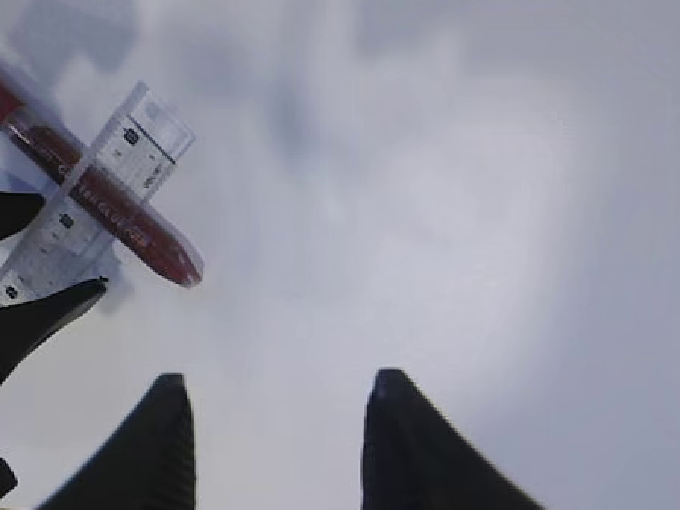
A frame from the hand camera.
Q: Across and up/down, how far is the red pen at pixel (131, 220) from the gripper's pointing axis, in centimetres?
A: left: 5.2 centimetres, down: 4.0 centimetres
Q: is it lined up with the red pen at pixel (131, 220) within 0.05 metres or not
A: no
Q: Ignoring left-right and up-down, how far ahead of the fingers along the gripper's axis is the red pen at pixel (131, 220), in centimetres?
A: 16.6 centimetres
